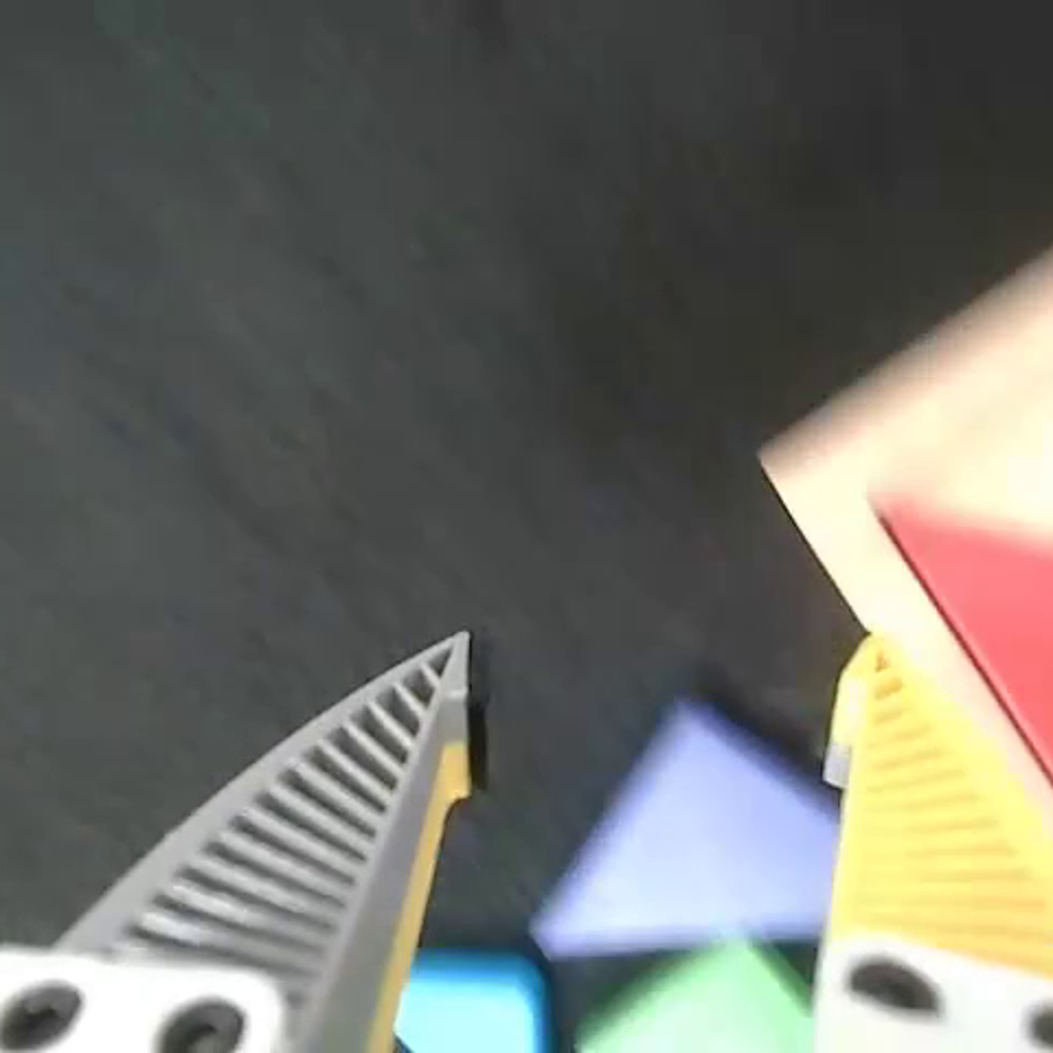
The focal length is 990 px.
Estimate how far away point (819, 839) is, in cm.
15.2
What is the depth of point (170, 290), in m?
0.17
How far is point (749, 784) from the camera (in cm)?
15.4
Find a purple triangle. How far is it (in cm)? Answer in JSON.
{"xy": [714, 843], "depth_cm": 15.7}
